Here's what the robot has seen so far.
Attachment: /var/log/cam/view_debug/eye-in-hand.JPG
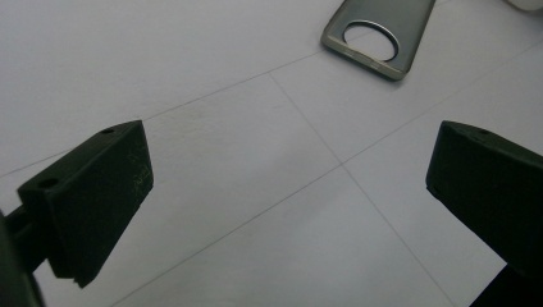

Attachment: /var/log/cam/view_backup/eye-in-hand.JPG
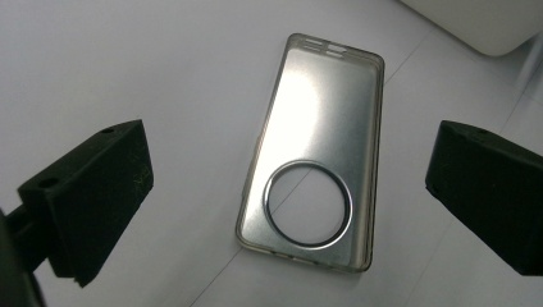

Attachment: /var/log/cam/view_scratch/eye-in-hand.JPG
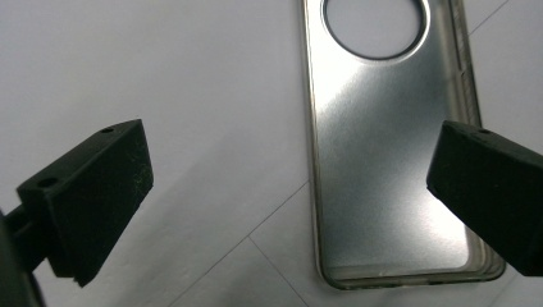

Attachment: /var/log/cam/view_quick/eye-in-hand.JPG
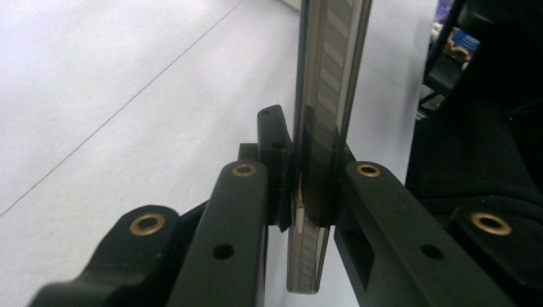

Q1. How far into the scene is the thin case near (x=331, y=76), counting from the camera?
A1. roughly 6.9 cm

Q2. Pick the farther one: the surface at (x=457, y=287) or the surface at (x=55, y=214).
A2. the surface at (x=55, y=214)

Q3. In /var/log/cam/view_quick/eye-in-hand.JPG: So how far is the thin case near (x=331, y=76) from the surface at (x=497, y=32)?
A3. roughly 32.3 cm

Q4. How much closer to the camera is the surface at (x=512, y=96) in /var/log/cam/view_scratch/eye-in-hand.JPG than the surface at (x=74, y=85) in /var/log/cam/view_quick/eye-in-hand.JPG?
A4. 3.1 cm

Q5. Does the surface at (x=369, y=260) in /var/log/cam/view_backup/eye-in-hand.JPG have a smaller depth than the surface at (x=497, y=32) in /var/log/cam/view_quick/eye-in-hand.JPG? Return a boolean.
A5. true

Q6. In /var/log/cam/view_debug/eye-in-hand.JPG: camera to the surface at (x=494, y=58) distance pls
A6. roughly 27.0 cm

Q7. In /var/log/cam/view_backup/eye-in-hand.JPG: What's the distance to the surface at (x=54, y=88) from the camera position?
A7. roughly 18.7 cm

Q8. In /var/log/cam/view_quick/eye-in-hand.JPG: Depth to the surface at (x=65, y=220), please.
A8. roughly 13.7 cm

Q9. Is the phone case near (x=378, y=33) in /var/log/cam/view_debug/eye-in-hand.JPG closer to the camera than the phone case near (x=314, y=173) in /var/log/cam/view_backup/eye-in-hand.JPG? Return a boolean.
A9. false

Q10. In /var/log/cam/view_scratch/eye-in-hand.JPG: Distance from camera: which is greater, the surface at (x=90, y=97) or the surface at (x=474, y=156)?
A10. the surface at (x=90, y=97)

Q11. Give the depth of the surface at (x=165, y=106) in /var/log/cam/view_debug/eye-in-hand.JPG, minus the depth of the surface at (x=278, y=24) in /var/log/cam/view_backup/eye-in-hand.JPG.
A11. -4.2 cm

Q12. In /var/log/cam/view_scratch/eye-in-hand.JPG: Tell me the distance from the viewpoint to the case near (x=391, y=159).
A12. roughly 13.2 cm

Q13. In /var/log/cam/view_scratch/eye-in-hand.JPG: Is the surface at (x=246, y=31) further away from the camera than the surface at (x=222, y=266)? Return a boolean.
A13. true

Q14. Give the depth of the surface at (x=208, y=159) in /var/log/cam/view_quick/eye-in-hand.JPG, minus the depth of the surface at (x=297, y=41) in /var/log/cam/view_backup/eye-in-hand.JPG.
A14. -5.1 cm

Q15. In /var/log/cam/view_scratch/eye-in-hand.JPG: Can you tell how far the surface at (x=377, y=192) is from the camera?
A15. roughly 12.9 cm

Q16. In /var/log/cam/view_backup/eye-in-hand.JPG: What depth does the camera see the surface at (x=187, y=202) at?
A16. roughly 16.9 cm

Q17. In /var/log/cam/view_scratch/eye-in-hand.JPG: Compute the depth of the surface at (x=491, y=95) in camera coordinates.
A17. roughly 14.0 cm

